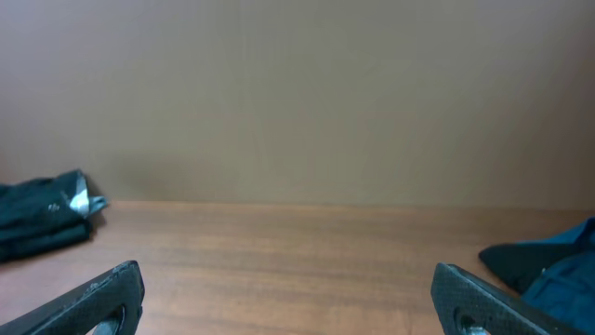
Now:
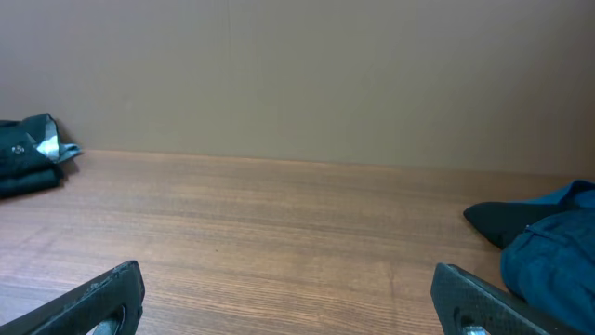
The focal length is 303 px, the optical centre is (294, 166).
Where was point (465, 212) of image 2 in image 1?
[480, 255]
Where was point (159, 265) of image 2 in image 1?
[184, 320]
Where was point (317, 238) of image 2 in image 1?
[334, 287]
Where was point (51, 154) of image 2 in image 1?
[82, 209]
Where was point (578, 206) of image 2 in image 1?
[594, 246]
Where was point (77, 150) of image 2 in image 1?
[104, 202]
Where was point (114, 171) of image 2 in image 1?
[139, 222]
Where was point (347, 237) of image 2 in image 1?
[363, 285]
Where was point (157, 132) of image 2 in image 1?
[178, 182]
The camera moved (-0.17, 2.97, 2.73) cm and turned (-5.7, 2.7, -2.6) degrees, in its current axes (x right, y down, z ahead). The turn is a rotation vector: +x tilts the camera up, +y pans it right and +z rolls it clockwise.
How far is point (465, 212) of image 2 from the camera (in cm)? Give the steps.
In image 1: (480, 255)
Lens distortion: small
Corrected for the turn = (480, 255) rotated by (5.7, -2.7, 2.6) degrees = (453, 229)
Disparity in y = 229 - 212 = 17 px
Pixels from centre = 229 - 166 = 63 px
Depth = (focal length * move down - pixels from centre * move ahead) / disparity = (303 * 2.97 - 63 * 2.73) / 17 = (899.91 - 171.99) / 17 = 727.92 / 17 = 42.8 cm
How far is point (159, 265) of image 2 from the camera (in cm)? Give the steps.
In image 1: (184, 320)
Lens distortion: small
Corrected for the turn = (184, 320) rotated by (5.7, -2.7, 2.6) degrees = (167, 281)
Disparity in y = 281 - 265 = 16 px
Pixels from centre = 281 - 166 = 115 px
Depth = (focal length * move down - pixels from centre * move ahead) / disparity = (303 * 2.97 - 115 * 2.73) / 16 = (899.91 - 313.95) / 16 = 585.96 / 16 = 36.6 cm
